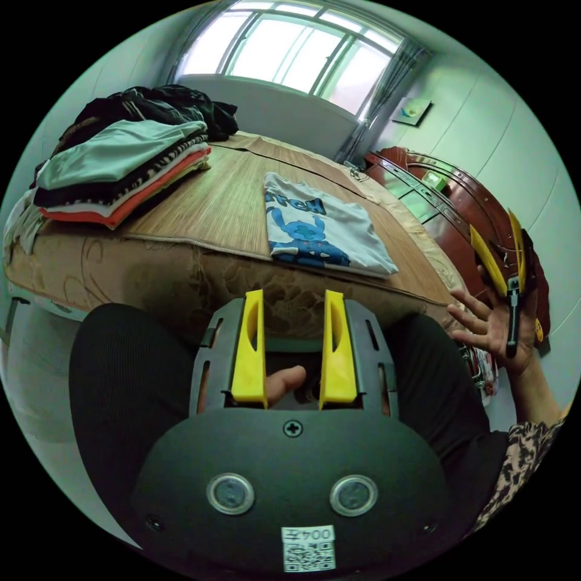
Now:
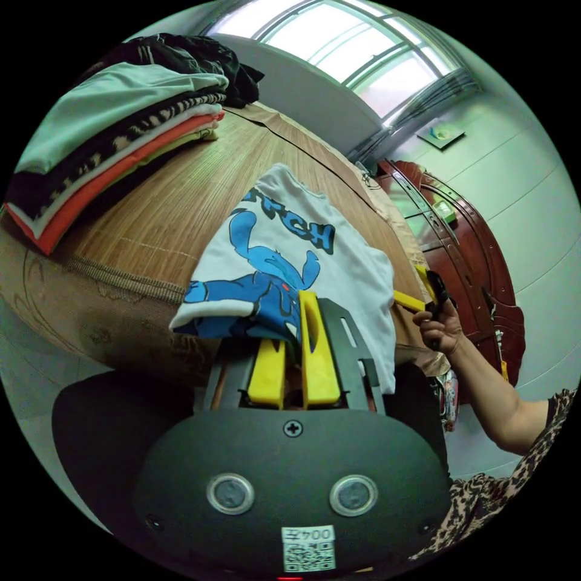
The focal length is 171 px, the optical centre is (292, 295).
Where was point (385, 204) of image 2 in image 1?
[376, 191]
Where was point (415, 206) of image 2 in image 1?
[406, 185]
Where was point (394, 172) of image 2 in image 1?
[380, 161]
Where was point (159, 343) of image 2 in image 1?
[181, 275]
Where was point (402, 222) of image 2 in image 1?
[396, 202]
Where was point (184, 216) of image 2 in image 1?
[195, 210]
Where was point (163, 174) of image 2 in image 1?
[178, 193]
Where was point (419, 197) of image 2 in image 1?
[407, 176]
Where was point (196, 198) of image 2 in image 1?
[202, 201]
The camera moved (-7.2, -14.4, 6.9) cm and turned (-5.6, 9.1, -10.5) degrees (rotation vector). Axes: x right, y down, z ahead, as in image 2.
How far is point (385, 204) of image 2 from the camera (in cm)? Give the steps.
Match in image 1: (376, 191)
Lens distortion: too large to triangulate
Depth ≈ 122.1 cm
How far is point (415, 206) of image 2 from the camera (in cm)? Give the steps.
Match in image 1: (406, 185)
Lens distortion: too large to triangulate
Depth ≈ 117.4 cm
